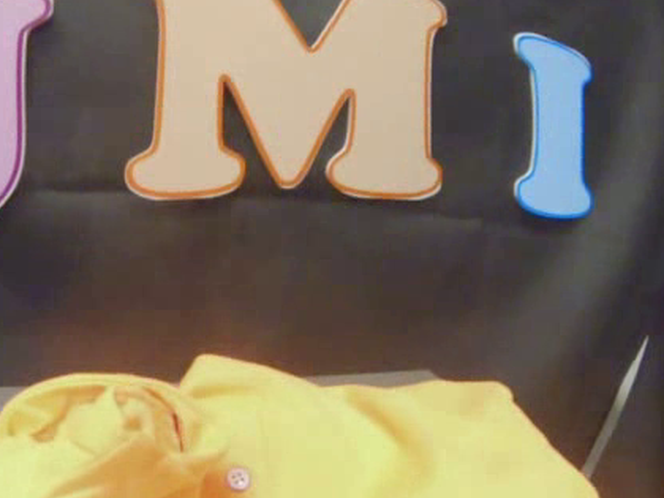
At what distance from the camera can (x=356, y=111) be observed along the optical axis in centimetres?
50.6

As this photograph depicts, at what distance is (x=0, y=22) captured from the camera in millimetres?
385

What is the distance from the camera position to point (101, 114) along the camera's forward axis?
1.439 feet

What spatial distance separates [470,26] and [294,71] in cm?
22.7

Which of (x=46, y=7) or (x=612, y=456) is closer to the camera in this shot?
(x=46, y=7)

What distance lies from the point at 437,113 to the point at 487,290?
237mm

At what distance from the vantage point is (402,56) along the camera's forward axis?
0.509 m

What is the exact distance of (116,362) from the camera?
48.2 centimetres

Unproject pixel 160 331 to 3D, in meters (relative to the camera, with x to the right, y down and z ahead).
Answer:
(-0.171, 0.092, 0.492)

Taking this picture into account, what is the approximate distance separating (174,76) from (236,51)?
64mm

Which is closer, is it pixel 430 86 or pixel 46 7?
pixel 46 7

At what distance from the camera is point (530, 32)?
558mm

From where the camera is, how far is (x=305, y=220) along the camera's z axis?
1.689 feet

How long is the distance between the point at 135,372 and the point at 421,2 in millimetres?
554

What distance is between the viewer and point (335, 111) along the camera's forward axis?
49.9 cm

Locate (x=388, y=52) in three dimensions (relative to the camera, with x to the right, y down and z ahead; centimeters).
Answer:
(6.7, -23.5, 50.3)

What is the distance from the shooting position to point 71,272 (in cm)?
45.5

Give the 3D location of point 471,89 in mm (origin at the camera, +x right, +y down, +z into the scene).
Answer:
(162, -211, 546)

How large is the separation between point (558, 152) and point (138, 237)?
50.4 cm

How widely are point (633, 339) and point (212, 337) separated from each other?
0.627 metres
